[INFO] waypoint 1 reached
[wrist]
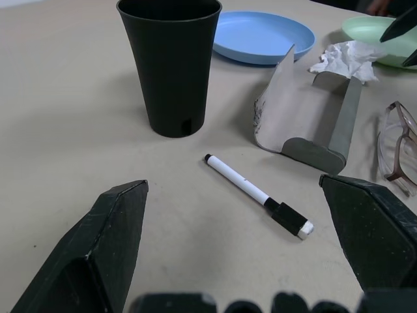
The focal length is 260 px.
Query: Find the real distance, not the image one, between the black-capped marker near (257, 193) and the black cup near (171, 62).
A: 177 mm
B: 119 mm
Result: B
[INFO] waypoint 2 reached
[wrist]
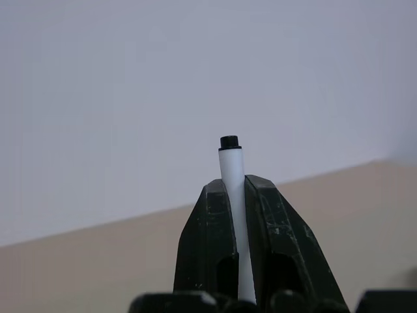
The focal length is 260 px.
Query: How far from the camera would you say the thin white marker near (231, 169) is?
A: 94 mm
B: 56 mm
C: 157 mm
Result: A
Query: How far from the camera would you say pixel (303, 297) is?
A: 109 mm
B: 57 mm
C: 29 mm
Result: B
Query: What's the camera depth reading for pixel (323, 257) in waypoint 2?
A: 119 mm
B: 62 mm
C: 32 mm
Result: B
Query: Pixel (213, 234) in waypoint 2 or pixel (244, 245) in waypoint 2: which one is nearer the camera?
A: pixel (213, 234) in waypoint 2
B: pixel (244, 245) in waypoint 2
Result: A
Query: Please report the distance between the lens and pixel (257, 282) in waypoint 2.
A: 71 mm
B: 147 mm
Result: A
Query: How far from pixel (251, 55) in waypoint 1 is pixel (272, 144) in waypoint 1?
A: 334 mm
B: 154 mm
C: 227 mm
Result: B
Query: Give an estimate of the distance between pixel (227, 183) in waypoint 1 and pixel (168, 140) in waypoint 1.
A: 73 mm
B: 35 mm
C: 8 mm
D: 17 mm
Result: A
